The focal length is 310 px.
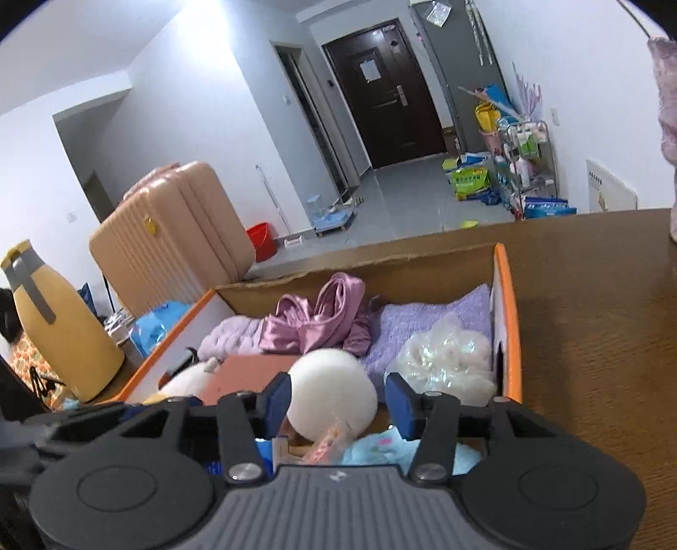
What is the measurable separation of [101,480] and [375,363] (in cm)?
20.7

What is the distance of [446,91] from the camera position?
2.11 meters

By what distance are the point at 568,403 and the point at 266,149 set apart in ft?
9.22

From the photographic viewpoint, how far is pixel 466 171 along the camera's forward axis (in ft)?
7.37

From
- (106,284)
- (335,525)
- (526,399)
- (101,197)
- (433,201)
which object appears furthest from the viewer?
(101,197)

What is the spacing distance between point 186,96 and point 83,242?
164.3cm

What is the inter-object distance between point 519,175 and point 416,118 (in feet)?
9.47

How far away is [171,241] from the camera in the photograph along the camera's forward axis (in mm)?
408

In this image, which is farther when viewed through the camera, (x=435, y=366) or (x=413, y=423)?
(x=435, y=366)

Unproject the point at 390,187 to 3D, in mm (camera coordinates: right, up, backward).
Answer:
(577, 1336, -3374)

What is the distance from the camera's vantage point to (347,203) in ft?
10.61

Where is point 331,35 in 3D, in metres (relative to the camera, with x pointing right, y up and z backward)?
(-0.111, 3.811, -3.233)

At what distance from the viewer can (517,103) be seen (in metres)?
1.67

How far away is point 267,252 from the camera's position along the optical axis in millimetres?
2918

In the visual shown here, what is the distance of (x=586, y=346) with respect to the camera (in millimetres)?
190

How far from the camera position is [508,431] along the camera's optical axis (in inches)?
2.71

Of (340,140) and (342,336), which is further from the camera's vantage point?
(340,140)

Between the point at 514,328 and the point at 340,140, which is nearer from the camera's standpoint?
the point at 514,328

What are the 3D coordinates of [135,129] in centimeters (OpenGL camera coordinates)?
(-230.0, 198.6, -258.1)

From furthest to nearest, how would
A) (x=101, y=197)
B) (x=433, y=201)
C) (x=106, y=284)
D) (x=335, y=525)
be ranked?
1. (x=101, y=197)
2. (x=433, y=201)
3. (x=106, y=284)
4. (x=335, y=525)

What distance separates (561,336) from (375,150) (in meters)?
4.63

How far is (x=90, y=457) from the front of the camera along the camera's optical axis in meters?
0.05

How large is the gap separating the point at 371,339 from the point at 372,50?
15.272 feet
